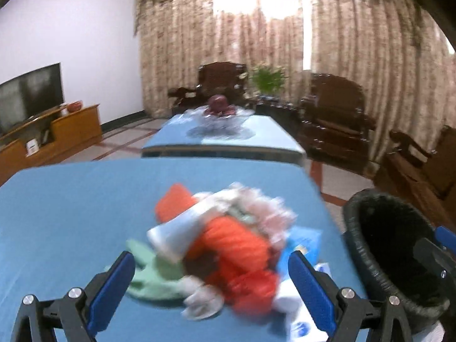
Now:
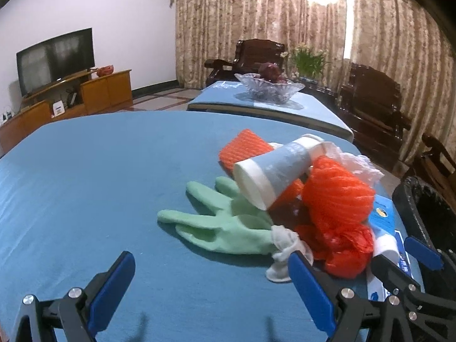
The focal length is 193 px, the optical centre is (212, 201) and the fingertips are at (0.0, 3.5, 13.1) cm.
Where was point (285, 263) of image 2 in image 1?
[197, 305]
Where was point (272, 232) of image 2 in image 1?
[178, 283]
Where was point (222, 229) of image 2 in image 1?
[146, 280]
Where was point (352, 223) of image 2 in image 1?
[250, 272]
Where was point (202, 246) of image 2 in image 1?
[133, 294]
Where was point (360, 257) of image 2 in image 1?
[262, 300]
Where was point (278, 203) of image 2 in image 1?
[190, 257]
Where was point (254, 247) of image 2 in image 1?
[169, 295]
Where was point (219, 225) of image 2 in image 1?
[144, 277]
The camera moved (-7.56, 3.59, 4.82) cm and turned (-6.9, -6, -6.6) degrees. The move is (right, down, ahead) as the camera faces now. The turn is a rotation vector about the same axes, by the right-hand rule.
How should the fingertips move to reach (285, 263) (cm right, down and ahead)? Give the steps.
Match in image 1: (197, 305)
Lens distortion: too large to triangulate
Estimated depth ≈ 15.9 cm
Right of the camera ≈ 6.6 cm
Down from the camera ≈ 5.7 cm
Offset = (right, down, depth) - fingertips = (6.6, 5.7, 15.9) - (0.0, 3.5, 13.1) = (6.6, 2.2, 2.8) cm
If I closed now, would that point be between the fingertips? no
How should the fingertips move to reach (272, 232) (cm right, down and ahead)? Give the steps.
Match in image 1: (178, 283)
Lens distortion: small
Without the rotation = (178, 283) rotated by (6.9, 6, 6.6) degrees = (192, 253)
Shift in x = 192 - 272 = -80 px
Pixels from centre = 192 - 212 = -20 px
Depth = (focal length × move right - pixels from centre × move ahead) / shift = (193 × (-7.56) - (-20) × 4.82) / (-80) = (-1459.08 - (-96.4)) / (-80) = -1362.68 / (-80) = 17.0 cm
Right of the camera ≈ 5.5 cm
Down from the camera ≈ 2.9 cm
Offset = (right, down, depth) - fingertips = (5.5, 2.9, 17.0) - (0.0, 3.5, 13.1) = (5.5, -0.6, 3.9) cm
If I closed now, would that point be between the fingertips? no
